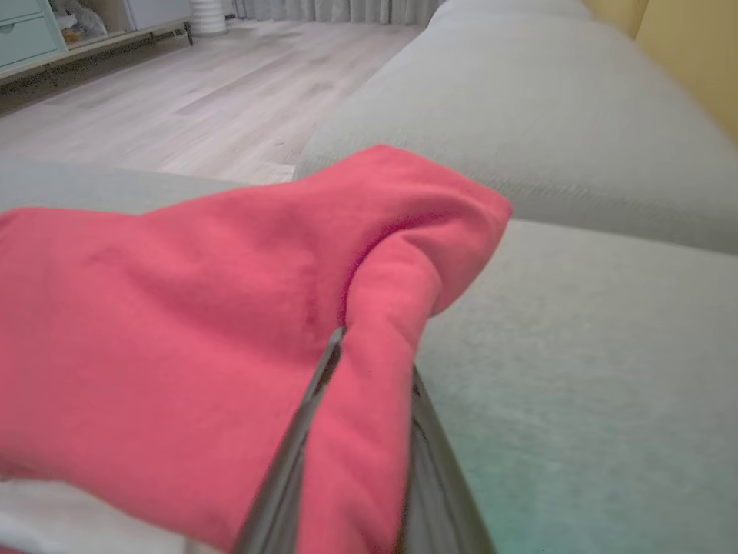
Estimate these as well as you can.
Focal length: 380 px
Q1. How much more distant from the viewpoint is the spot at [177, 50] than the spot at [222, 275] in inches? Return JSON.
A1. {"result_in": 93.1}

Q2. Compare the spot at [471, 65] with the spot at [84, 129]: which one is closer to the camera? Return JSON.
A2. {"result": "spot at [471, 65]"}

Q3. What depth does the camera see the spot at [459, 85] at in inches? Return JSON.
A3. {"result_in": 21.3}

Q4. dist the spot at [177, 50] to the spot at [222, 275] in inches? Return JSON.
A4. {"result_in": 118.7}

